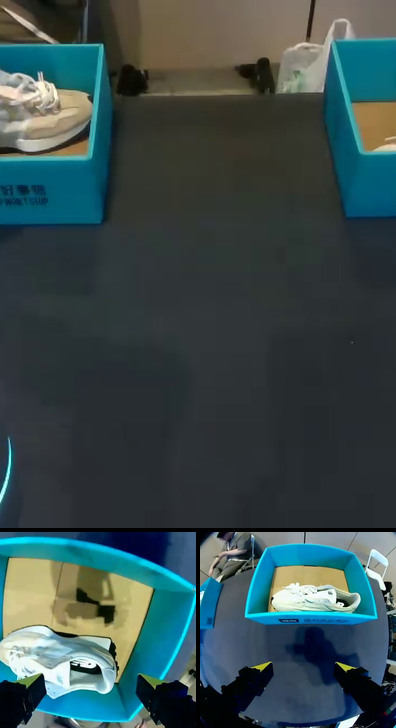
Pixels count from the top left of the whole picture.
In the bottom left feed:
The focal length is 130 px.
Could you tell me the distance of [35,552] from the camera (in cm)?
16.5

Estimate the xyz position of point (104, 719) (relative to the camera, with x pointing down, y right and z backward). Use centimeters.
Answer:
(18.9, 1.6, -22.5)

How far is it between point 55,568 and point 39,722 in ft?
4.60

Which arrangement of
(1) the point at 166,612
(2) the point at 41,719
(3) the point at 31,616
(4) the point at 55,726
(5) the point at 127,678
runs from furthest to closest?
(2) the point at 41,719 → (4) the point at 55,726 → (5) the point at 127,678 → (3) the point at 31,616 → (1) the point at 166,612

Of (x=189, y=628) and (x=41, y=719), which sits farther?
(x=41, y=719)

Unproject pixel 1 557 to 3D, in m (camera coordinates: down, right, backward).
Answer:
(-0.163, -0.215, -0.193)

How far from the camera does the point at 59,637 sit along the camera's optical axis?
280mm

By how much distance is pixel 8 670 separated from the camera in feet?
0.84

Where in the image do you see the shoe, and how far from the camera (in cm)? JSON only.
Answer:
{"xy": [57, 657], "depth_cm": 21.1}

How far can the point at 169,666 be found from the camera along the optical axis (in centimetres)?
18.2

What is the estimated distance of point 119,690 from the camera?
0.33 m

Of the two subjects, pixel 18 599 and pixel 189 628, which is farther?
pixel 189 628

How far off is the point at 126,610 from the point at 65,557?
172 mm

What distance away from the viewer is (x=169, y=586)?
17.8cm

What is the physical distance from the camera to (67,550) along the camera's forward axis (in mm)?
139

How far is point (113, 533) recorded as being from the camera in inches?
8.82

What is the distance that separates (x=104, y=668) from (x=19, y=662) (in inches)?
6.51

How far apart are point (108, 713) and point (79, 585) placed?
0.951 feet
